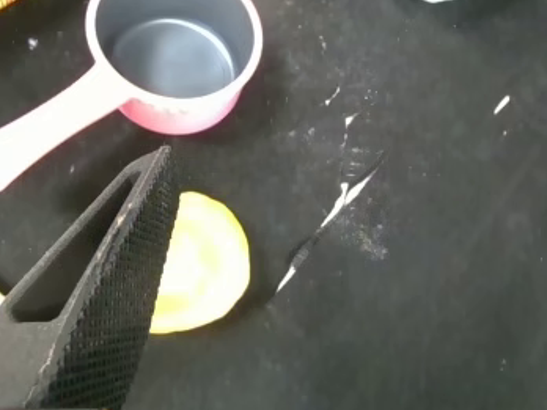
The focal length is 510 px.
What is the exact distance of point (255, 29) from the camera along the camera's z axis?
275 mm

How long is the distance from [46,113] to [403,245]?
0.708ft

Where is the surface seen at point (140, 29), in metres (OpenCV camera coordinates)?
(-0.082, -0.110, 0.319)

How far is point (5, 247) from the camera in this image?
0.28 metres

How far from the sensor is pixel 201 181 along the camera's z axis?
30.6cm

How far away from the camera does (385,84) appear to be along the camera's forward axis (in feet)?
1.15

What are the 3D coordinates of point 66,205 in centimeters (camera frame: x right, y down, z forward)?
(-11.0, -0.1, 28.6)

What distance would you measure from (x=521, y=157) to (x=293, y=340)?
218 mm

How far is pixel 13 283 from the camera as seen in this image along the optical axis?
0.894 ft

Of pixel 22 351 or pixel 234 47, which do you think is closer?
pixel 22 351

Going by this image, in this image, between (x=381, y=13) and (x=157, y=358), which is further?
(x=381, y=13)

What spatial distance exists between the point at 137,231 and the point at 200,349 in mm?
200

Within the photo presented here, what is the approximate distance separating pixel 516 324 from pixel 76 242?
12.58 inches

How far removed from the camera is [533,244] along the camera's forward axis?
348 mm

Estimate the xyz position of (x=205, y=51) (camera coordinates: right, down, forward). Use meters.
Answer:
(-0.043, -0.098, 0.324)

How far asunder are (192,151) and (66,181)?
69mm

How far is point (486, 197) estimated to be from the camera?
34.8 centimetres

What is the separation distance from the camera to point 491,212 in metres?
0.35

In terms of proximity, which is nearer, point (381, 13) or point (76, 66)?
point (76, 66)

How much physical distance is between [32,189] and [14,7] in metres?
0.11

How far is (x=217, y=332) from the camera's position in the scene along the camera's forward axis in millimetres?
288

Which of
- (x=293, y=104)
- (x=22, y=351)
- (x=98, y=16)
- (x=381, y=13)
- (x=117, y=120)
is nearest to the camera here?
(x=22, y=351)

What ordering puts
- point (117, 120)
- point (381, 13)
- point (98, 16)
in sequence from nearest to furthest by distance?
point (98, 16), point (117, 120), point (381, 13)
